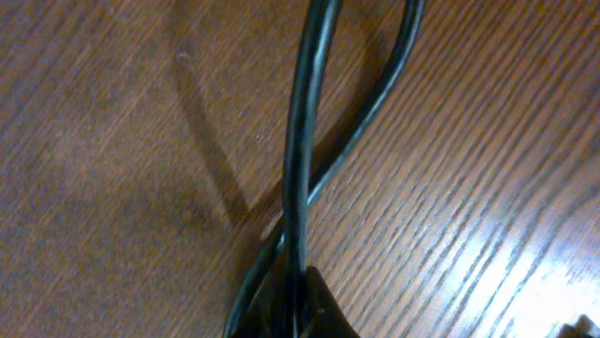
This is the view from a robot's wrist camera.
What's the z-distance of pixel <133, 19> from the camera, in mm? 97 mm.
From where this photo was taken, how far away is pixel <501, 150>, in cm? Its depth is about 10.2 cm.
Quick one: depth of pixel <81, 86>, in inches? About 3.8 in.
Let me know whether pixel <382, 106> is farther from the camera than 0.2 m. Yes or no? no
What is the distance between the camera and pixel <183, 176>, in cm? It's about 9.6 cm away.
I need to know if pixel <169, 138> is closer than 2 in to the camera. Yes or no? no
